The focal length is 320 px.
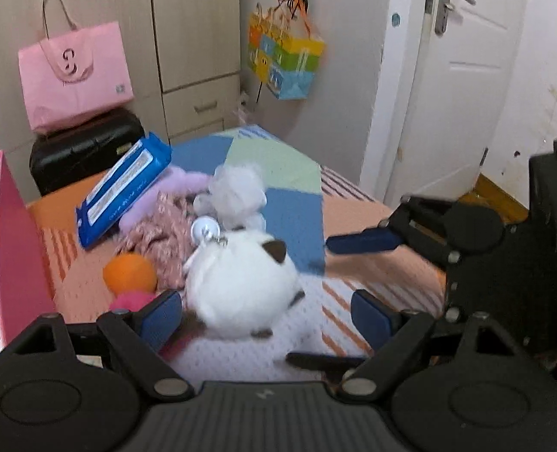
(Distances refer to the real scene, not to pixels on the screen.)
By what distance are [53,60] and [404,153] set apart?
3.541 ft

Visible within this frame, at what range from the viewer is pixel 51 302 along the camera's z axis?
0.739ft

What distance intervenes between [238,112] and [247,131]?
2.592 feet

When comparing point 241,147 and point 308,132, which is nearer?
point 241,147

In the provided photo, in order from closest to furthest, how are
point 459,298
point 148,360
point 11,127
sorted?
point 148,360
point 459,298
point 11,127

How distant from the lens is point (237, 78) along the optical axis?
1209mm

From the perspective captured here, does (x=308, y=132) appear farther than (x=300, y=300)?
Yes

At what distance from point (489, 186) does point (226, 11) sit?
1.52m

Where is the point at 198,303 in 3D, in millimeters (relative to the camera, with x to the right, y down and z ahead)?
(-50, 49, 195)

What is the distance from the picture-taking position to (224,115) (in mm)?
1271

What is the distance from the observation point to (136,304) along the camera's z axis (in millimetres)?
205

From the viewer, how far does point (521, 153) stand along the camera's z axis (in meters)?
1.23

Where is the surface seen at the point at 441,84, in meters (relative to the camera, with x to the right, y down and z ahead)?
(0.508, -0.430, 0.828)

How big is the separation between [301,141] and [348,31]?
1.479ft

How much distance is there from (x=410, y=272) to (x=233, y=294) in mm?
183

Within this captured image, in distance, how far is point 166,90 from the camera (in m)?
1.03

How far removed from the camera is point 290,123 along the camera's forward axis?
1097mm

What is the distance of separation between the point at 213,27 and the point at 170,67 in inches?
8.88

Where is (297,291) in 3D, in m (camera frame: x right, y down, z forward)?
(0.016, 0.054, 0.262)

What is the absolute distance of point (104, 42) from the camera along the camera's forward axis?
2.295 feet

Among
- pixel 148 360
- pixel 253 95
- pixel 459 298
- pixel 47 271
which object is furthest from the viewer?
pixel 253 95

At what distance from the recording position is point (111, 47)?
28.17 inches

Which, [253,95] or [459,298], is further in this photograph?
[253,95]
